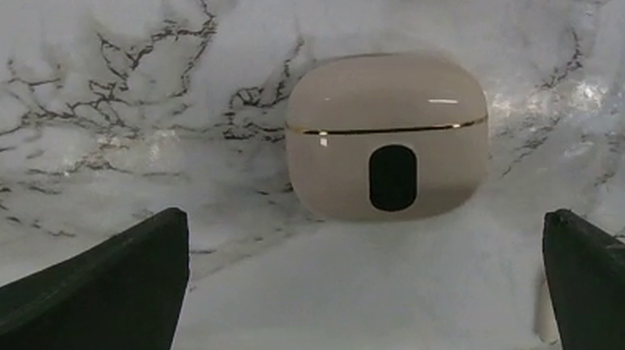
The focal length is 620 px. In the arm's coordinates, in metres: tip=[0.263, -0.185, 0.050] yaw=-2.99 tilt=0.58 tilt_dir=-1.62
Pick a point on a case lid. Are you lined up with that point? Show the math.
Case lid: at (373, 92)
Going straight down, the gripper lands at: (362, 200)
Offset right in the picture ≈ 0.004 m
Offset up in the picture ≈ 0.028 m
Picture right, in the arm's axes = (cos(yaw), sin(yaw)) = (cos(-2.99), sin(-2.99)) = (-0.989, -0.151)
Picture up, in the arm's axes = (-sin(yaw), cos(yaw)) = (0.151, -0.989)
Move = offset right * picture right + offset up * picture up = 0.004 * (-0.989, -0.151) + 0.028 * (0.151, -0.989) = (0.000, -0.028) m
Target = tip + move = (0.263, -0.185) + (0.000, -0.028) = (0.263, -0.213) m
Length of the move = sqrt(0.000^2 + (-0.028)^2) = 0.028 m
Lined up (within 0.02 m)? 0.028 >= 0.02, so no
